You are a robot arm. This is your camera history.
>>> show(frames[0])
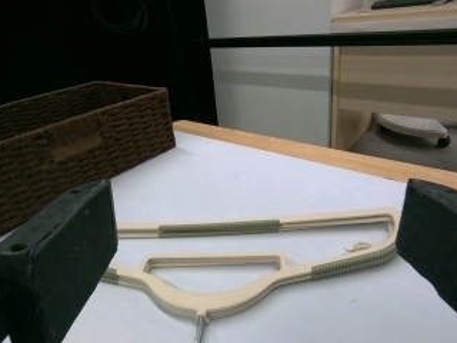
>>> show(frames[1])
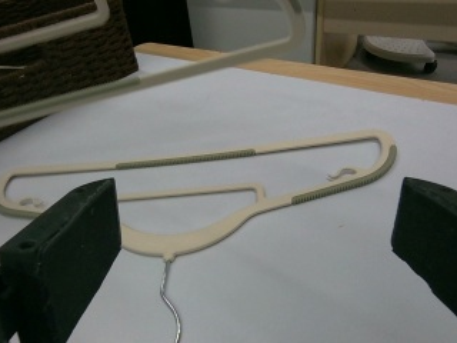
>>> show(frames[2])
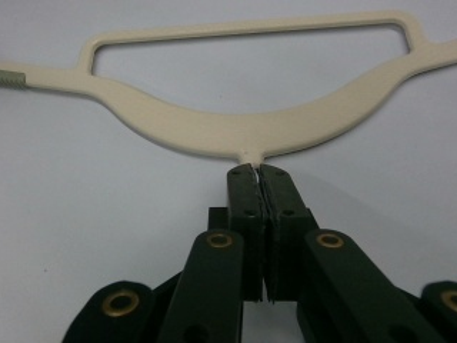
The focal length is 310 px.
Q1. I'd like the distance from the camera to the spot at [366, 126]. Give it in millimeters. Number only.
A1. 122

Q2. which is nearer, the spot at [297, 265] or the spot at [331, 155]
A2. spot at [297, 265]

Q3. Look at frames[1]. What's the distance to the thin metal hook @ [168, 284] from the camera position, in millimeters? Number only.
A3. 220

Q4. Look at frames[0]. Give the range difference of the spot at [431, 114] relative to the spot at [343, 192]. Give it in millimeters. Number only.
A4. 868

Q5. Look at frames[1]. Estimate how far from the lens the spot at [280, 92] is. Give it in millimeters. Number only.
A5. 413

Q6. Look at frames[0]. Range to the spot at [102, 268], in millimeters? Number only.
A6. 84

